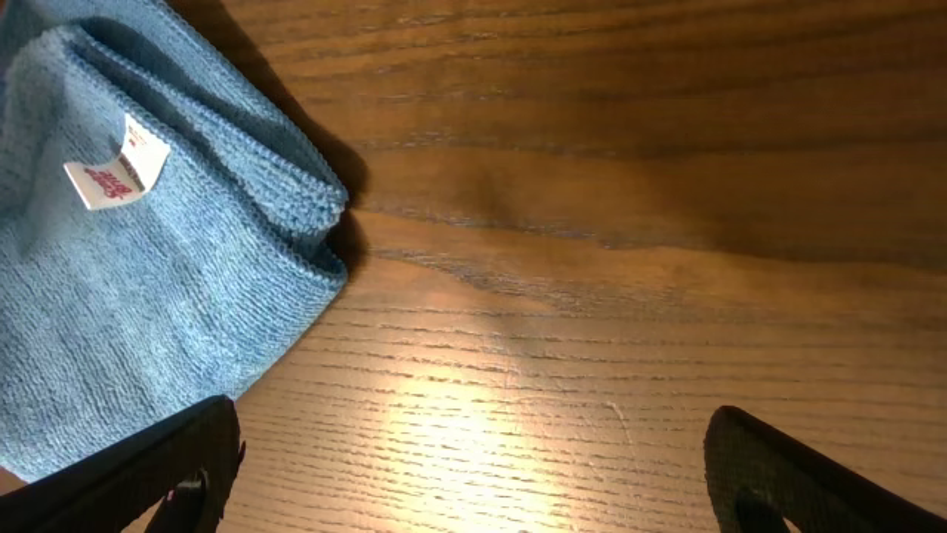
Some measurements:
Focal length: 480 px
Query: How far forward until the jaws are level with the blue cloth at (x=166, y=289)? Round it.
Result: 8 centimetres
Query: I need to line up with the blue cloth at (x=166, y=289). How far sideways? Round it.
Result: left 11 centimetres
